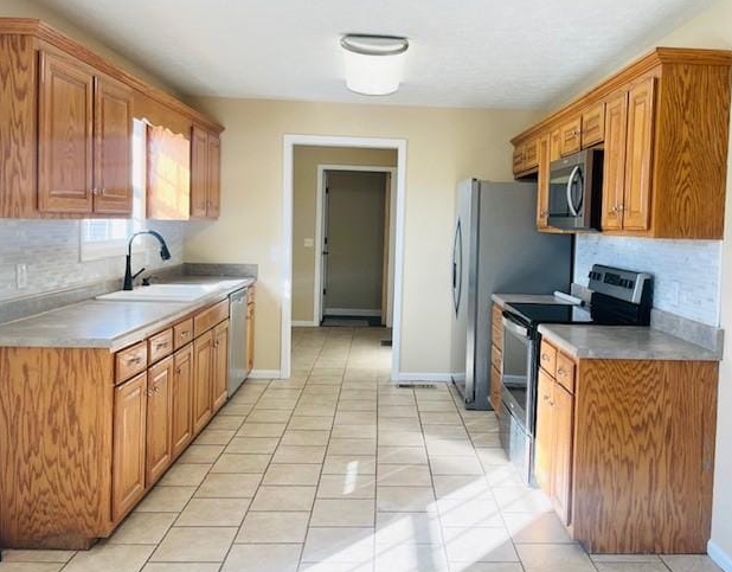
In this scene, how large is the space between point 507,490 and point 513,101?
3095 mm

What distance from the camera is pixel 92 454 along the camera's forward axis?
255 centimetres

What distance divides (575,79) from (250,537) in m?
3.48

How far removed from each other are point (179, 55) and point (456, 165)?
2390 mm

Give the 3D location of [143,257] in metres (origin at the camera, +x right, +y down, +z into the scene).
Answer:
(-1.57, -0.20, 4.58)

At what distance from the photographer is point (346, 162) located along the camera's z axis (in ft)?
26.9

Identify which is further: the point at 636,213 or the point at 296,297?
the point at 296,297

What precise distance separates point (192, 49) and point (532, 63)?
2064 millimetres

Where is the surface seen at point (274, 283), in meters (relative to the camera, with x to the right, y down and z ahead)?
(-0.77, -0.02, 5.46)

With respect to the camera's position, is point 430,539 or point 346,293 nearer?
point 430,539

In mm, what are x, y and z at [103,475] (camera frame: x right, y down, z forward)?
(-1037, 749, 2563)

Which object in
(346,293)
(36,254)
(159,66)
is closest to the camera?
(36,254)

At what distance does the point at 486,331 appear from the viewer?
15.2 feet

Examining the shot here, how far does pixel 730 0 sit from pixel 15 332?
3173 millimetres

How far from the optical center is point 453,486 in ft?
10.9

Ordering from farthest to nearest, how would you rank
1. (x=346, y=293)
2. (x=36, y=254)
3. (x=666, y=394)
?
(x=346, y=293) → (x=36, y=254) → (x=666, y=394)

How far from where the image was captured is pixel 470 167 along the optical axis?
5.39 meters

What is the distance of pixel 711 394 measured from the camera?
259 cm

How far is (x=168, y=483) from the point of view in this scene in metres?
3.28

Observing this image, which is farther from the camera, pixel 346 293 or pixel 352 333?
pixel 346 293

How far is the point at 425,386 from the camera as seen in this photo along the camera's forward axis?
537 cm

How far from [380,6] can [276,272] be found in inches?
112

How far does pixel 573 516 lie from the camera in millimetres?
2659
